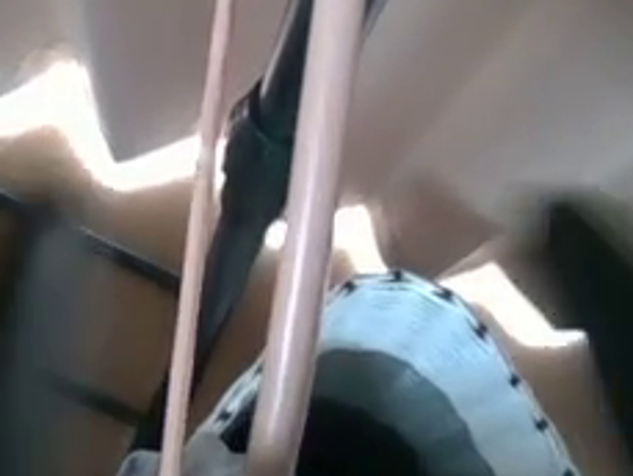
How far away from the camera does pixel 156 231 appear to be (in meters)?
1.027

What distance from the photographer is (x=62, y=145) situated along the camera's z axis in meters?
1.025

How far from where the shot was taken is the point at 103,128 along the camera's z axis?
3.301ft

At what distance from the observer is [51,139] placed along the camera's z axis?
1.023m

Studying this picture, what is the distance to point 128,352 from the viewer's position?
1.000m

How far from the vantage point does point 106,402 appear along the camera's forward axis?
3.245 feet

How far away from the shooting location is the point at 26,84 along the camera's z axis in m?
1.028

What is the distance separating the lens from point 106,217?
1.034 m
